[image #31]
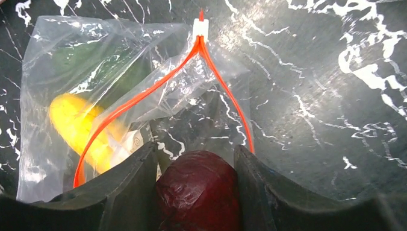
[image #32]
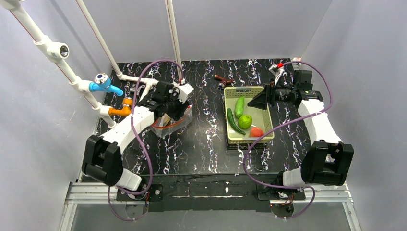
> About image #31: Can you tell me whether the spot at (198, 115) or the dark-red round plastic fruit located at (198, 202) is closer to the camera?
The dark-red round plastic fruit located at (198, 202).
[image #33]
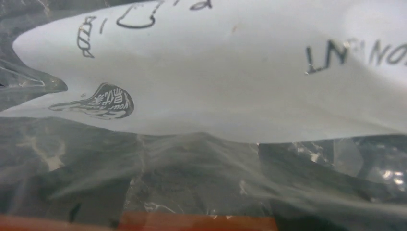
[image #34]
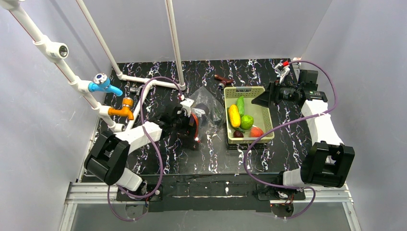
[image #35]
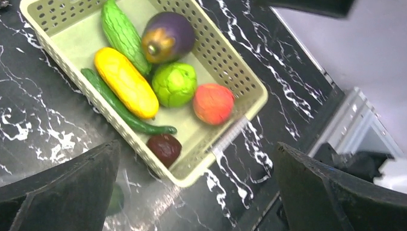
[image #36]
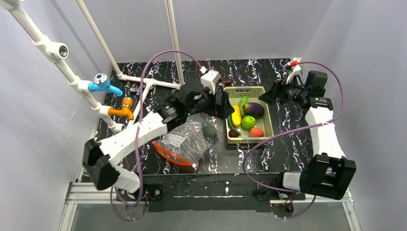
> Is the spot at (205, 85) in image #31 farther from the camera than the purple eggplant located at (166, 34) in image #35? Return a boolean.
False
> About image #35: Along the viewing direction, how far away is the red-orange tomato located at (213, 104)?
395 mm.
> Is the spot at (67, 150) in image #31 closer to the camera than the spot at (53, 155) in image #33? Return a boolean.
False
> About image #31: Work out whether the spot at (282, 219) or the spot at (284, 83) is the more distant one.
The spot at (284, 83).
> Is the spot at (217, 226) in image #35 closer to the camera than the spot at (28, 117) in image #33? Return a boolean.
False
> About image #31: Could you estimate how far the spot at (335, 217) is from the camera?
44 mm.
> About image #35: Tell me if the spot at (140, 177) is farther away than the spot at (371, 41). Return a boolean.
False
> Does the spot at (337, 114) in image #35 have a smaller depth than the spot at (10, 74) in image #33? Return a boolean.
False
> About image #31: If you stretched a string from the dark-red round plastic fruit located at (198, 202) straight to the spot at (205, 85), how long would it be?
156 mm.
